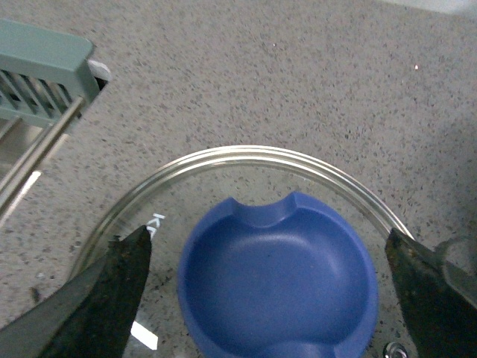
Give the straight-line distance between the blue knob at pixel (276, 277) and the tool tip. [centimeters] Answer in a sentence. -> The Euclidean distance from the gripper fingertips to the blue knob at pixel (276, 277) is 1.3 cm.
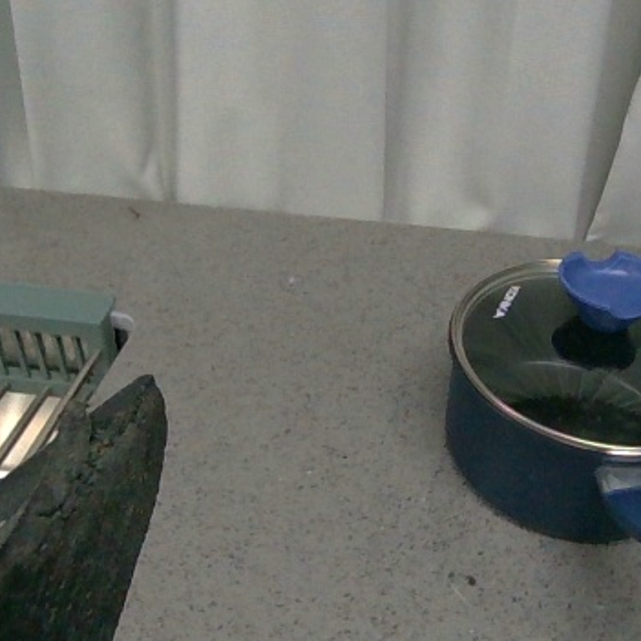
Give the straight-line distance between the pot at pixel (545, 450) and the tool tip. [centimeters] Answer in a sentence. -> The Euclidean distance from the gripper fingertips to the pot at pixel (545, 450) is 29.3 cm.
